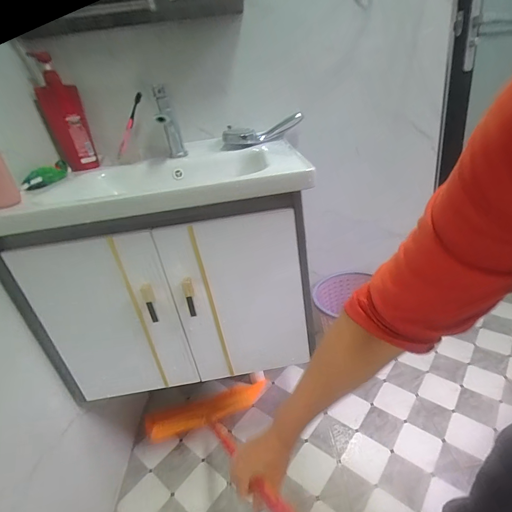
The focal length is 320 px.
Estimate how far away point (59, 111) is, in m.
0.782
